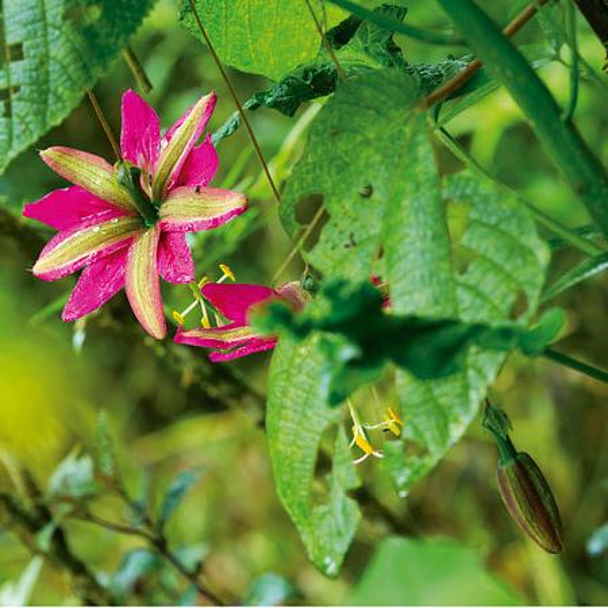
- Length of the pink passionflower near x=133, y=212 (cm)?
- 11.0 cm.
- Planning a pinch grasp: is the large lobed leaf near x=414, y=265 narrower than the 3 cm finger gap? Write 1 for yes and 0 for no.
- 0
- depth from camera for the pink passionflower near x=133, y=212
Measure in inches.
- 27.0 in.
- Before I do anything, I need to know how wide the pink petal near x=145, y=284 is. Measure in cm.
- 1.2 cm.
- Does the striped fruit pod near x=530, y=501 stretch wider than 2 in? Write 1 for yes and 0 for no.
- 0
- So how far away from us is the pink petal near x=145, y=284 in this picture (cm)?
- 66.5 cm.
